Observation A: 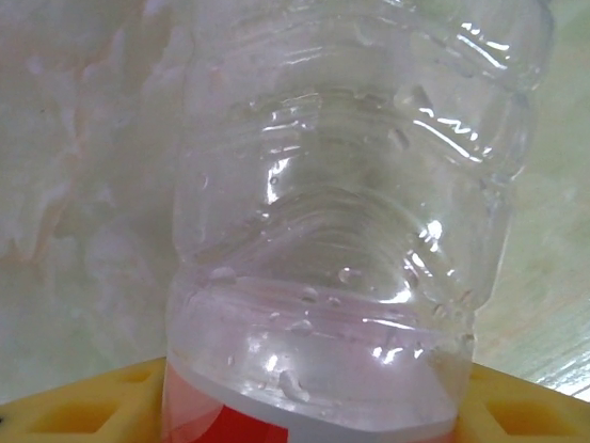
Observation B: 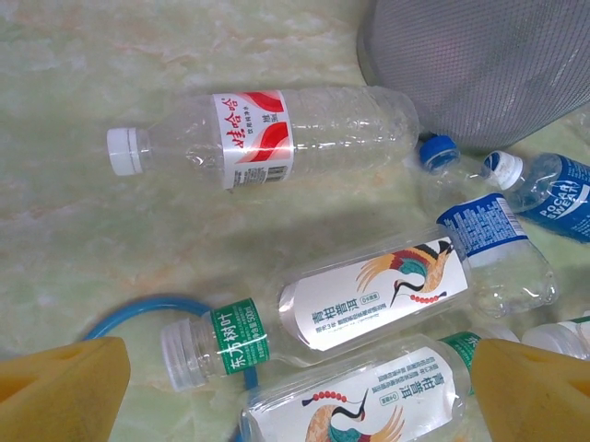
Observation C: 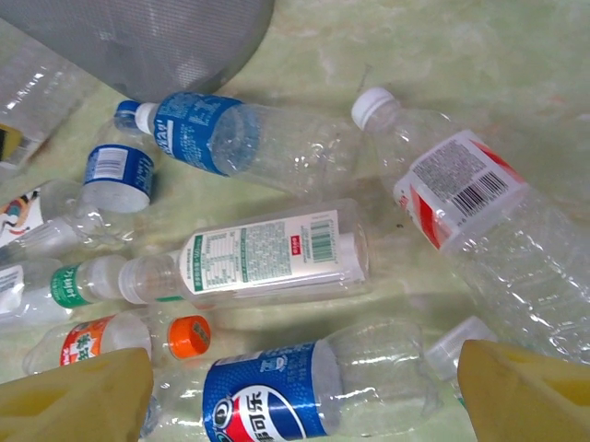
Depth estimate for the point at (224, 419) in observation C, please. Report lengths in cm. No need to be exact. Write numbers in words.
twenty-two centimetres
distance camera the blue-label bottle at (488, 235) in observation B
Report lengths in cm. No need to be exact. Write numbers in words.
twenty-seven centimetres
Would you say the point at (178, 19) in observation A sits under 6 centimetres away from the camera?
no
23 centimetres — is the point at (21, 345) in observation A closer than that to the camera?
yes
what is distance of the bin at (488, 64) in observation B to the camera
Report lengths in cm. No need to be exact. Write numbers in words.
twenty-five centimetres
